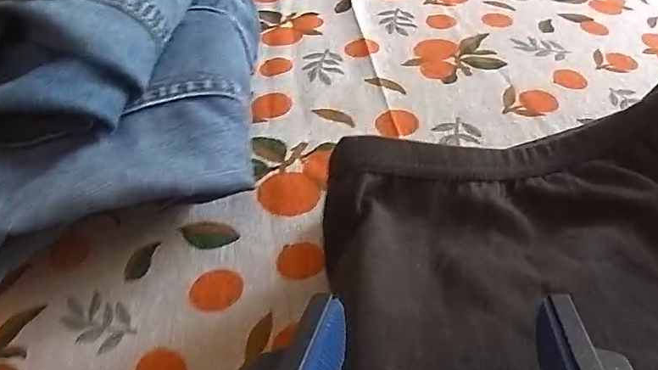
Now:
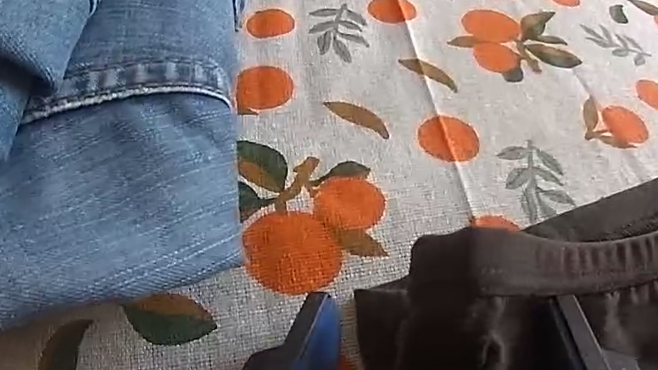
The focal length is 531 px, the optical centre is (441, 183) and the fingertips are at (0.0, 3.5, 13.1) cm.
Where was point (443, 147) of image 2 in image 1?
[392, 128]
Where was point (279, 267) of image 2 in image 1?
[280, 202]
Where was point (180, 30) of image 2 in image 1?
[211, 63]
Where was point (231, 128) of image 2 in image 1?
[243, 114]
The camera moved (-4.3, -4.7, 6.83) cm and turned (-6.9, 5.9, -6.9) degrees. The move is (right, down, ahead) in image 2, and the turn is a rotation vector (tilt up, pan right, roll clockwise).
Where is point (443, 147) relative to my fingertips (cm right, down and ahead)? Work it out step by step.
Match in image 1: (392, 128)
Lens distortion: small
Corrected for the turn = (392, 128) rotated by (6.9, -5.9, 6.9) degrees = (346, 52)
Shift in x = 346 - 443 = -97 px
Pixels from centre = 346 - 441 = -95 px
Depth = (focal length × move right - pixels from centre × move ahead) / shift = (531 × (-4.3) - (-95) × 6.83) / (-97) = (-2283.3 - (-648.85)) / (-97) = -1634.45 / (-97) = 16.9 cm
Right of the camera = (x - centre x) × depth / focal length = (443 - 441) × 16.9 / 531 = 0.1 cm
Down from the camera = (y - centre y) × depth / focal length = (147 - 183) × 16.9 / 531 = -1.1 cm
Offset = (right, down, depth) - fingertips = (0.1, -1.1, 16.9) - (0.0, 3.5, 13.1) = (0.1, -4.6, 3.8) cm
Is that point where the fingertips would close? no
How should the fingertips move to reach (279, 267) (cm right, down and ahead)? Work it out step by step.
Match in image 1: (280, 202)
Lens distortion: small
Corrected for the turn = (280, 202) rotated by (6.9, -5.9, 6.9) degrees = (220, 114)
Shift in y = 114 - 267 = -153 px
Pixels from centre = 114 - 183 = -69 px
Depth = (focal length × move down - pixels from centre × move ahead) / shift = (531 × (-4.7) - (-69) × 6.83) / (-153) = (-2495.7 - (-471.27)) / (-153) = -2024.43 / (-153) = 13.2 cm
Right of the camera ≈ -4.2 cm
Down from the camera ≈ 2.2 cm
Offset = (right, down, depth) - fingertips = (-4.2, 2.2, 13.2) - (0.0, 3.5, 13.1) = (-4.2, -1.3, 0.1) cm
Is that point where the fingertips would close? maybe
